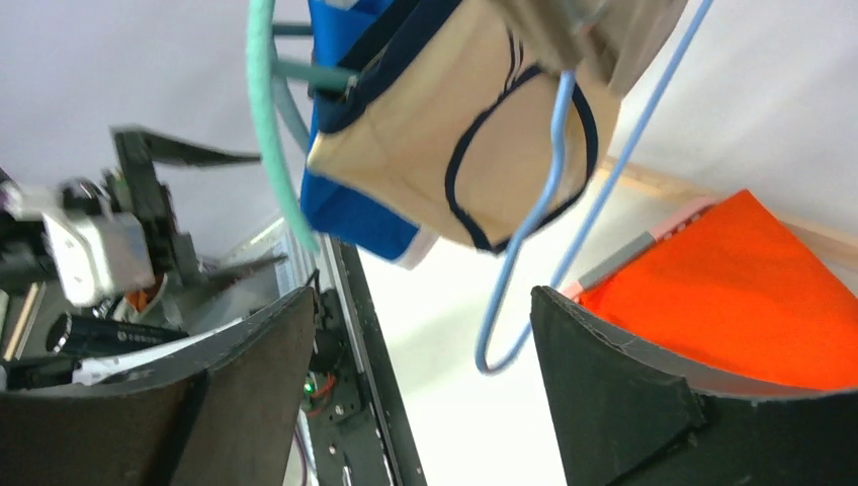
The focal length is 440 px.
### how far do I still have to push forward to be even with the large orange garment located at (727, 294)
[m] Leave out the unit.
0.11

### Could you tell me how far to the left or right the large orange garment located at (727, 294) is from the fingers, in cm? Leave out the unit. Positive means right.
24

